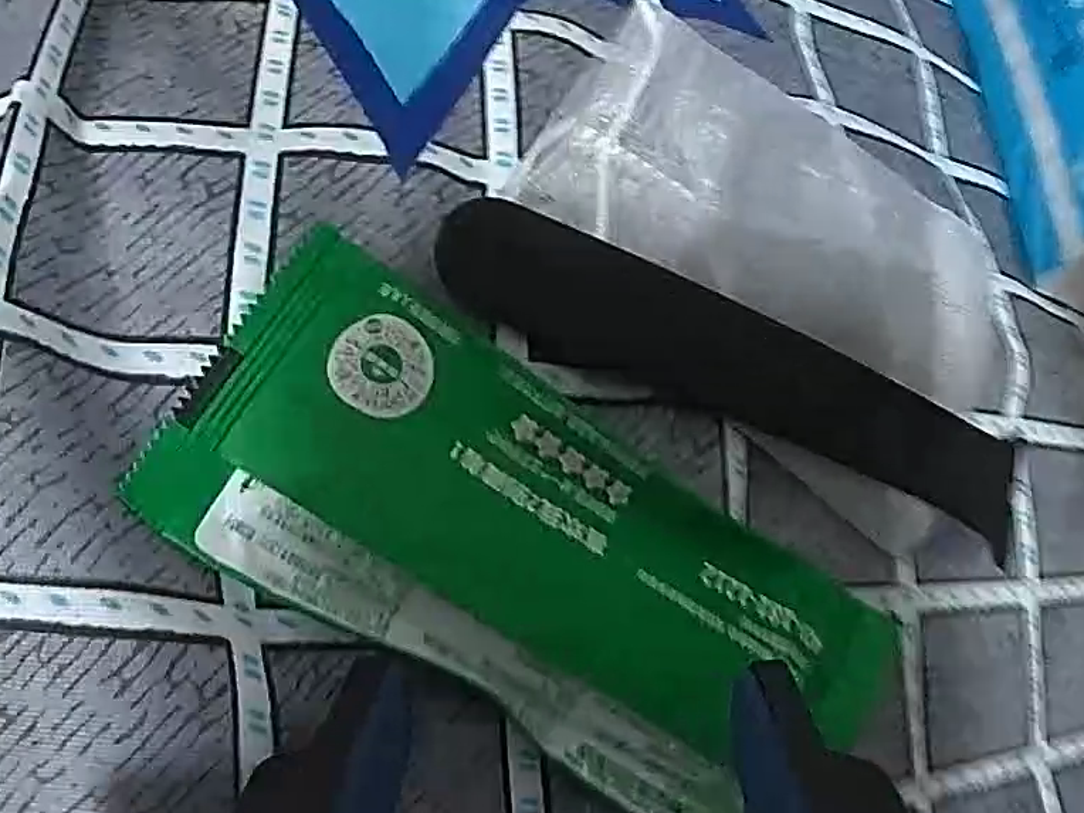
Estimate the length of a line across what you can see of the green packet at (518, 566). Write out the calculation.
Physical span: about 4.5 cm
Edge pixels: (447, 668), (609, 437)
Apparent span = sqrt((609 - 447)^2 + (668 - 437)^2) = 282 px
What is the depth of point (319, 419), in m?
0.124
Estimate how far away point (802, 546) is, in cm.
15.7
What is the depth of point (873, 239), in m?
0.182
